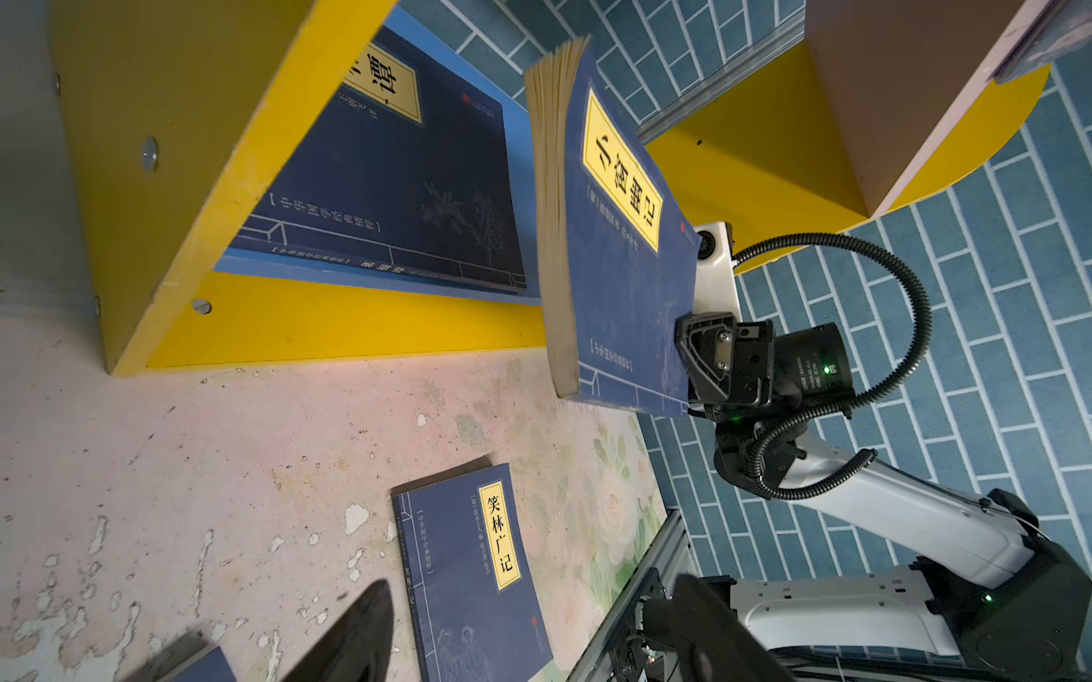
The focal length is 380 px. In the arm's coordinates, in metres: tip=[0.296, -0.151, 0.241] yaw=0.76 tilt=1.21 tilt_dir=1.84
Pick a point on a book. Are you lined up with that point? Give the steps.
Book: at (620, 242)
Where the gripper would land, going straight down: (212, 602)
Offset right in the picture ≈ 0.045 m
Offset up in the picture ≈ 0.135 m
Picture right, in the arm's axes = (cos(yaw), sin(yaw)) = (cos(0.76), sin(0.76)) = (0.725, 0.689)
Picture up, in the arm's axes = (-sin(yaw), cos(yaw)) = (-0.689, 0.725)
Move = offset right × picture right + offset up × picture up = 0.045 × (0.725, 0.689) + 0.135 × (-0.689, 0.725) = (-0.060, 0.129) m
Target = tip + move = (0.296, -0.151) + (-0.060, 0.129) = (0.236, -0.022) m
Length of the move = √((-0.060)² + 0.129²) = 0.142 m
Lined up (within 0.02 m)? 0.142 ≥ 0.02, so no
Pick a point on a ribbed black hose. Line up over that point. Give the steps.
Ribbed black hose: at (775, 434)
Where the gripper would land, going straight down: (212, 602)
Offset right in the picture ≈ 0.294 m
Offset up in the picture ≈ 0.112 m
Picture right, in the arm's axes = (cos(yaw), sin(yaw)) = (cos(0.76), sin(0.76)) = (0.725, 0.689)
Picture up, in the arm's axes = (-sin(yaw), cos(yaw)) = (-0.689, 0.725)
Move = offset right × picture right + offset up × picture up = 0.294 × (0.725, 0.689) + 0.112 × (-0.689, 0.725) = (0.136, 0.284) m
Target = tip + move = (0.296, -0.151) + (0.136, 0.284) = (0.432, 0.133) m
Length of the move = √(0.136² + 0.284²) = 0.315 m
Already lined up (within 0.02 m)? 0.315 ≥ 0.02, so no
